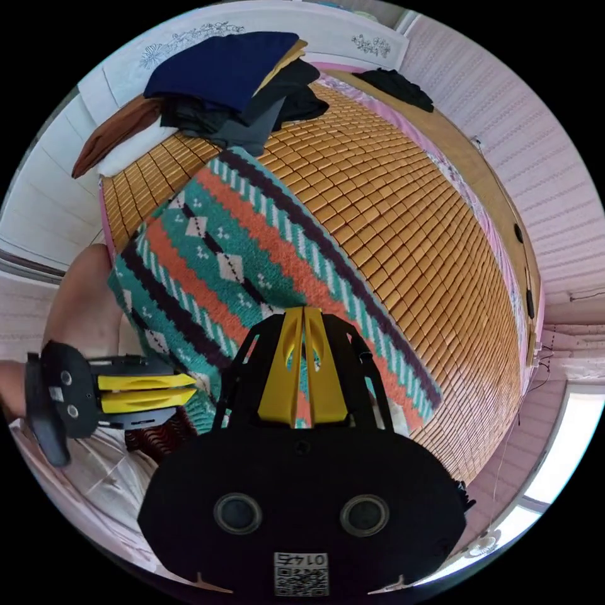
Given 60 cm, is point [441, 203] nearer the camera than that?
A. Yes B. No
A
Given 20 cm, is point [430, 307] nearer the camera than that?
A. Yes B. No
B
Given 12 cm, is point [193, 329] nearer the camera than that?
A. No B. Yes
A
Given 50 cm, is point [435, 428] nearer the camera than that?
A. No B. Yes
B
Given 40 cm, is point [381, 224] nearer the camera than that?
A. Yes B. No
A
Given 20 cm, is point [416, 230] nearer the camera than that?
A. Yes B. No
B
